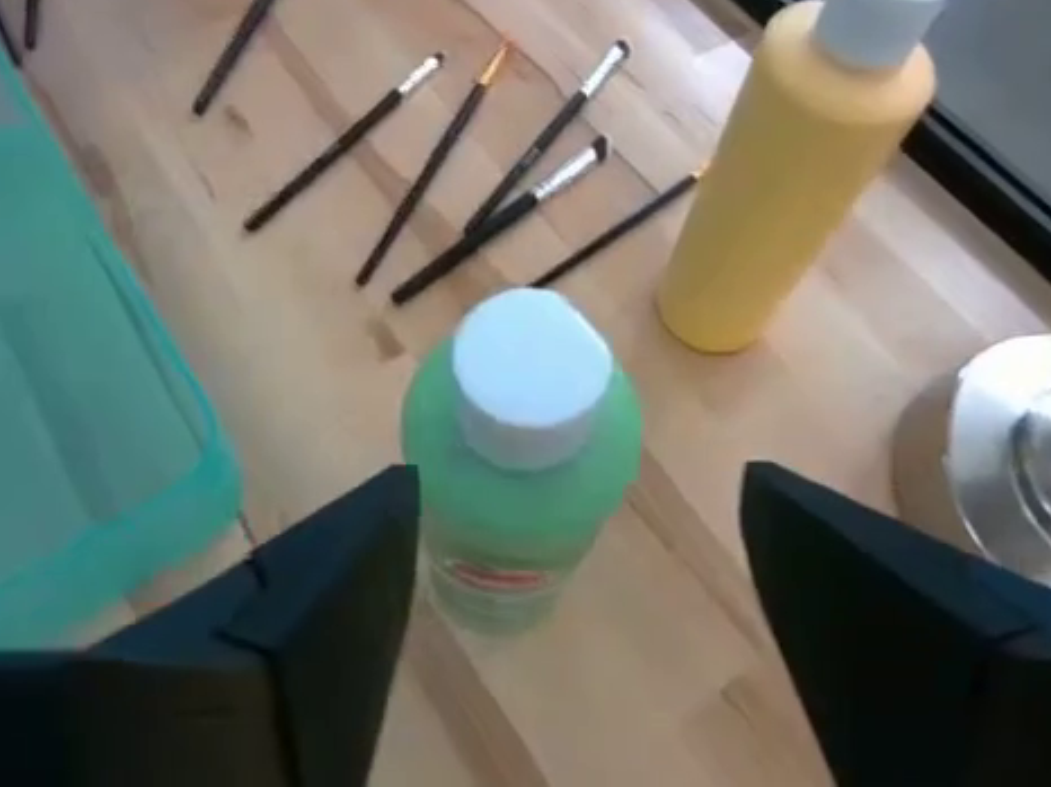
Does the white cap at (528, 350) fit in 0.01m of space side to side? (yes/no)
no
